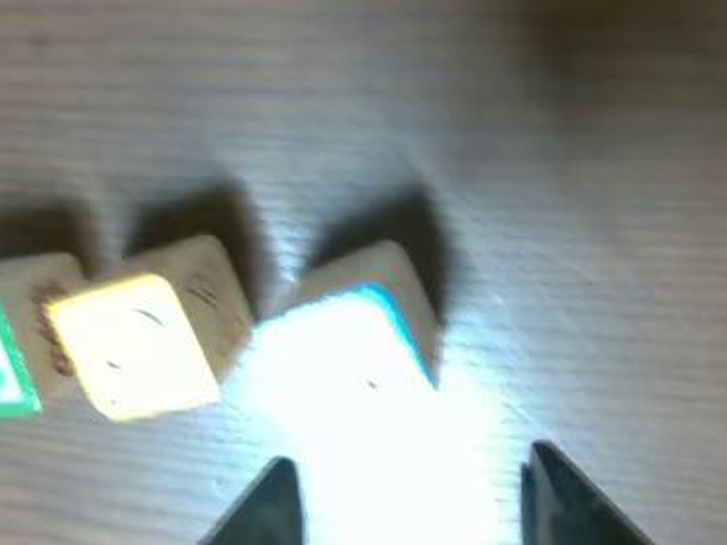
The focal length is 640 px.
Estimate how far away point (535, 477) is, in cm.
8.6
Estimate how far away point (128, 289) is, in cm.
13.4
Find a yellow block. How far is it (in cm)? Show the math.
Location: (122, 324)
Edges: (104, 285), (162, 412)
Apparent size = sqrt((162 - 104)^2 + (412 - 285)^2) = 140 px
Physical size: about 3.1 cm
Depth = focal length * physical size / apparent size = 640 * 3.1 / 140 = 14.2 cm
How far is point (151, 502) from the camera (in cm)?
19.1
